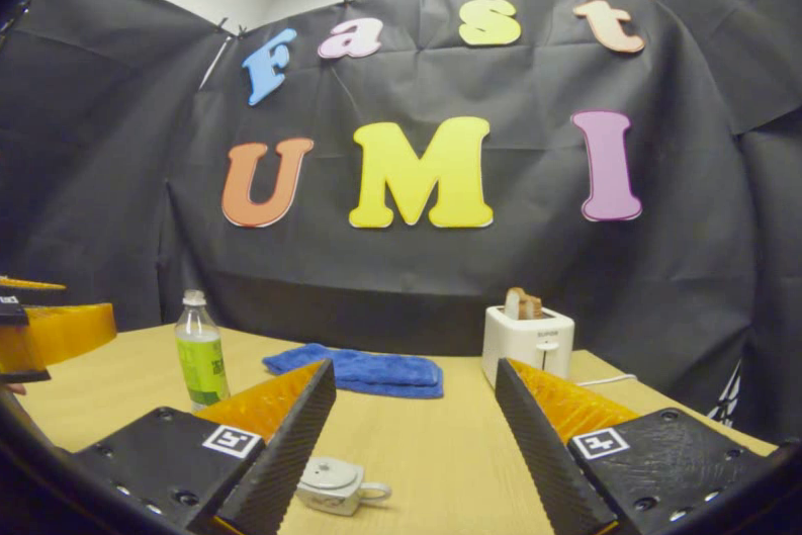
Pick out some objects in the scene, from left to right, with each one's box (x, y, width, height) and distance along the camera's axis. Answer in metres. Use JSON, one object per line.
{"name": "plastic bottle", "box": [175, 290, 55, 120], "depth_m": 0.302}
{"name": "orange letter U", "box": [221, 139, 93, 89], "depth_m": 0.857}
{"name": "blue letter F", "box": [243, 28, 53, 78], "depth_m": 0.985}
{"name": "blue towel", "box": [263, 343, 180, 55], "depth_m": 0.546}
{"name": "yellow letter M", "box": [349, 117, 144, 111], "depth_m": 0.767}
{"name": "white plastic device", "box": [481, 305, 93, 82], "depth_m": 0.451}

